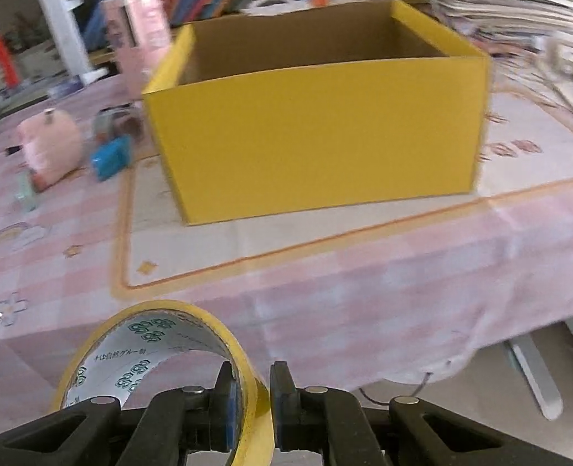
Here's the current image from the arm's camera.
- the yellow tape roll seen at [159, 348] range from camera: 157 mm.
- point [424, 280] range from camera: 299 mm.
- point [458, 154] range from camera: 297 mm.
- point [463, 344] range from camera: 374 mm.
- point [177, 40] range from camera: 353 mm.
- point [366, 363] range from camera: 349 mm.
